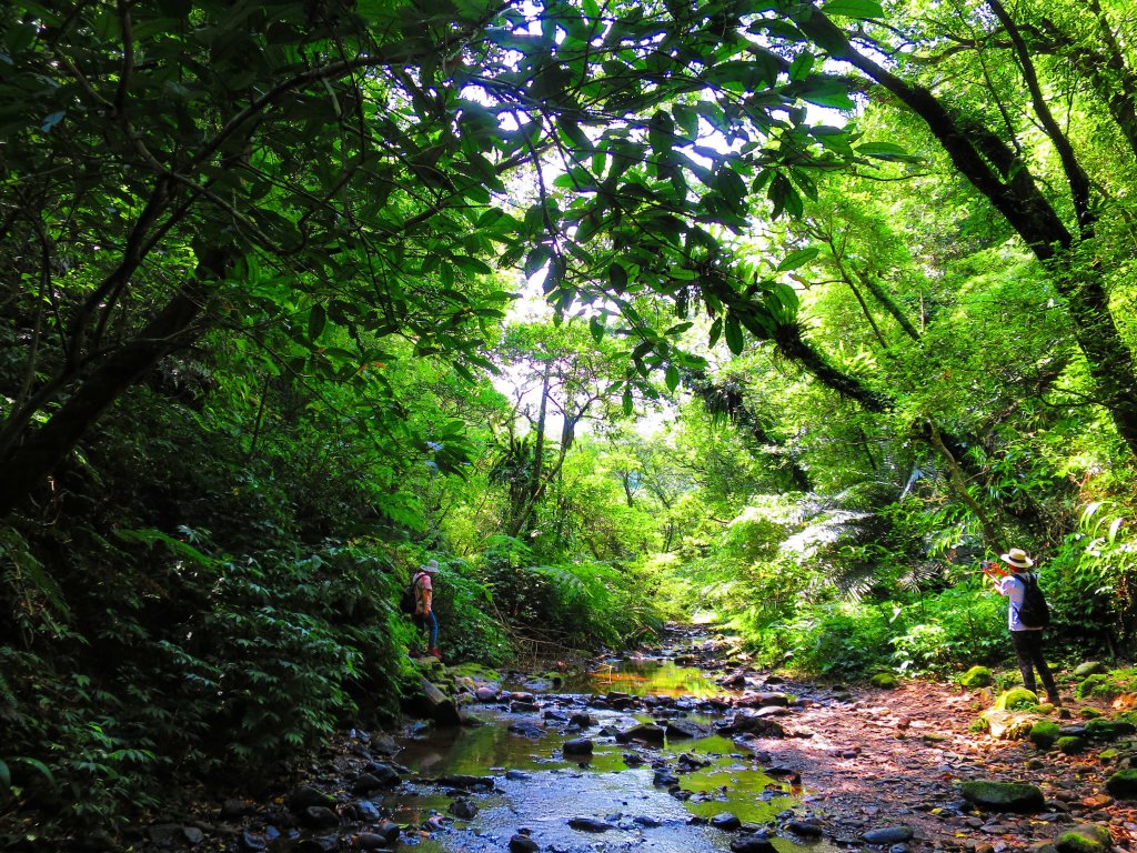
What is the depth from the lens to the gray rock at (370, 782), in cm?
512.9
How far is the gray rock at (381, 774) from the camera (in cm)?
541.4
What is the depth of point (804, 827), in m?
4.650
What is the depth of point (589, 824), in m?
4.773
